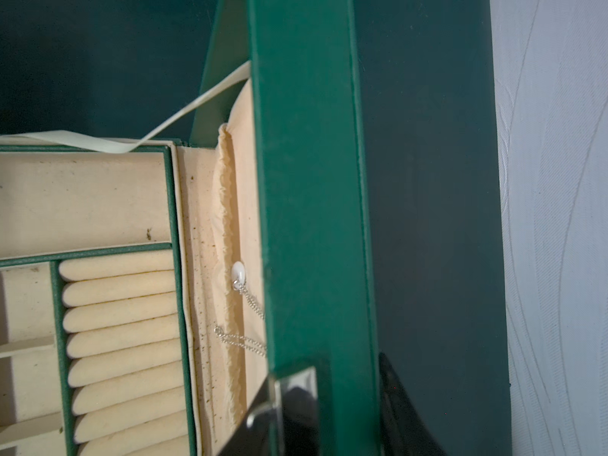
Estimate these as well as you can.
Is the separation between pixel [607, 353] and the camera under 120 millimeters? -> no
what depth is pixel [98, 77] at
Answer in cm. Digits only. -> 23
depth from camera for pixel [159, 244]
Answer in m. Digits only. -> 0.19
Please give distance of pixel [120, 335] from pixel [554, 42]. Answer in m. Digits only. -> 0.55
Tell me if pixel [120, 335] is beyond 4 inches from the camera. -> yes
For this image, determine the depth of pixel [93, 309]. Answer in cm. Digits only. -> 19
